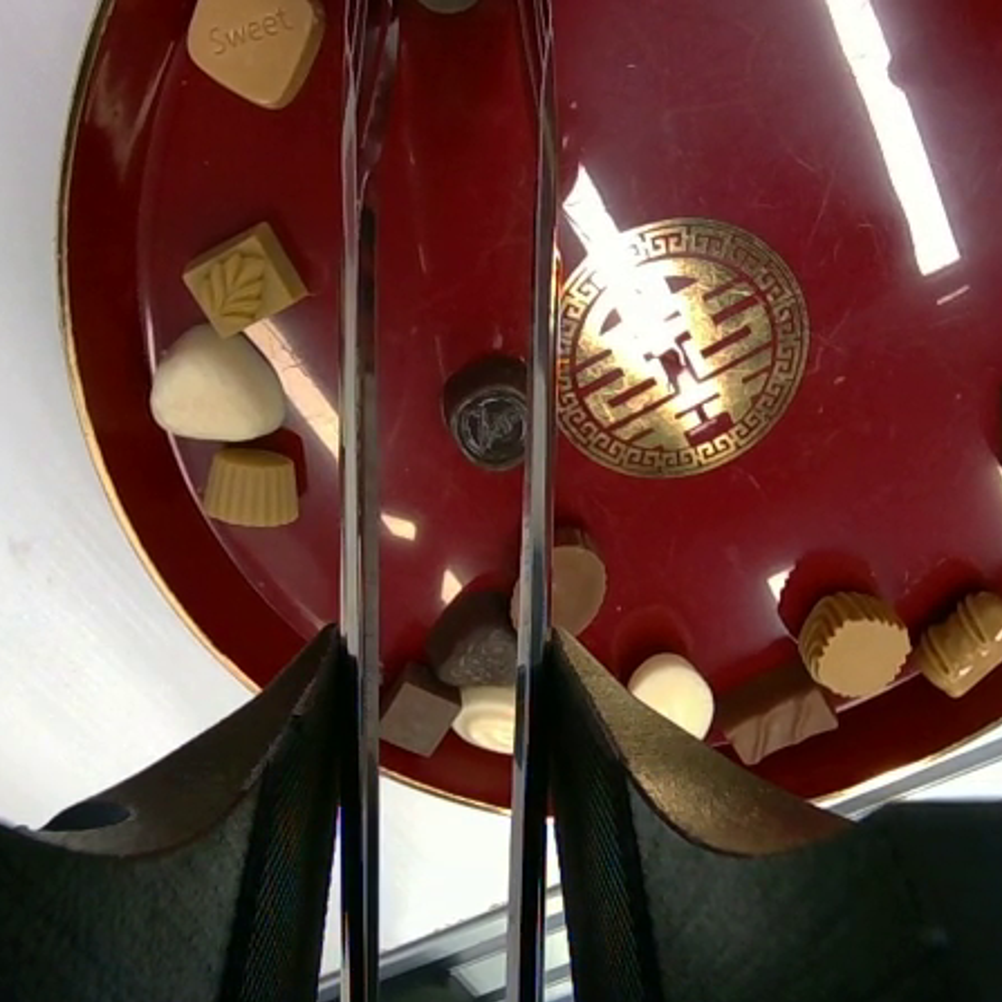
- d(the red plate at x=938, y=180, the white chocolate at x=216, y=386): 18cm
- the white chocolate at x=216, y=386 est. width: 3cm
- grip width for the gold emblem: 6cm
